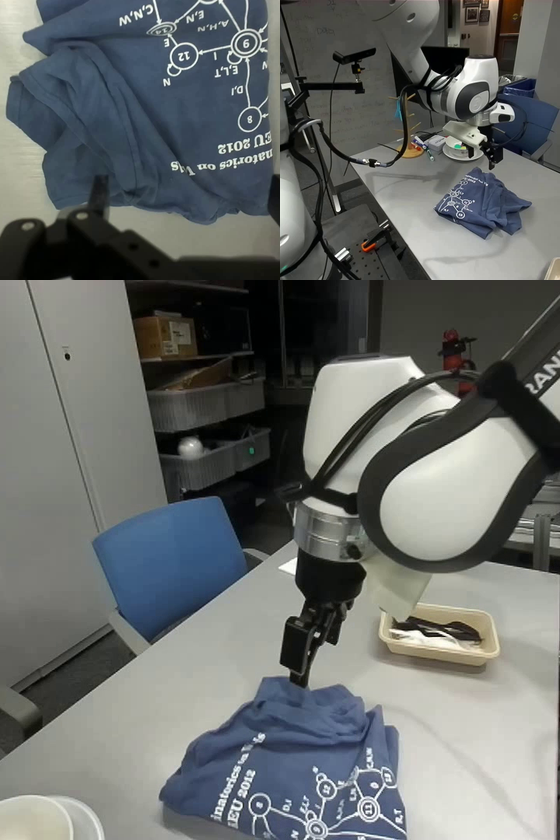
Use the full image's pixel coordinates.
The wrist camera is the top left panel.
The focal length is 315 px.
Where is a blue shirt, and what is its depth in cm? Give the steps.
Pixel: (160, 115)
Edges: (6, 107), (268, 107)
Size in the image = 268 - 6 = 262 px
Physical size ≈ 28.2 cm
Depth = focal length · physical size / size in the image = 315 · 28.2 / 262 = 33.9 cm
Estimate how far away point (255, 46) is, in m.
0.31
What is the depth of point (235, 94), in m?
0.32
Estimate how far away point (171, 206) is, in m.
0.37
